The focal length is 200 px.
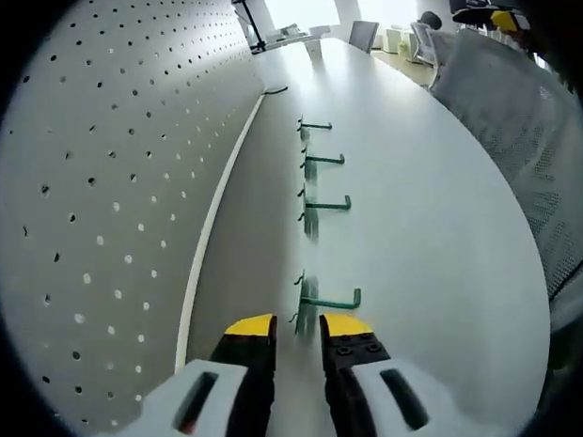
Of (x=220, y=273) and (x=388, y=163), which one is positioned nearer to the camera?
(x=220, y=273)

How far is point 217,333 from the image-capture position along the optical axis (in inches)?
5.23

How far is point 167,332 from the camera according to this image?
0.118 m

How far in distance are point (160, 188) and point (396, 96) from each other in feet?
1.236

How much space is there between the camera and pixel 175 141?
5.97 inches

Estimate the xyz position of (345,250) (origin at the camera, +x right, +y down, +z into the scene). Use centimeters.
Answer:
(4.1, 2.4, 14.7)

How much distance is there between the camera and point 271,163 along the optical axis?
0.759ft

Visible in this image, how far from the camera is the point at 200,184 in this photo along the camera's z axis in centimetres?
19.1

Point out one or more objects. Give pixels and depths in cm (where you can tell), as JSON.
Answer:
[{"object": "tall white perforated mounting plate", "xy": [104, 180]}, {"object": "white table", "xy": [433, 256], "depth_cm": 12.2}]

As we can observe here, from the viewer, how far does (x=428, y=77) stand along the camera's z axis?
1878 mm

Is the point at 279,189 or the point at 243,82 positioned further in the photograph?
the point at 243,82

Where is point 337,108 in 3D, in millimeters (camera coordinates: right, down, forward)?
(72, -176, 278)

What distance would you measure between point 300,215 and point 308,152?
3.58 inches

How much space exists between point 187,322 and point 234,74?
1.175ft

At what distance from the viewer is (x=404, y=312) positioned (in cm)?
10.8

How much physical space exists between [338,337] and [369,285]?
63 mm

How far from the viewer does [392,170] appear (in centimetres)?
17.9
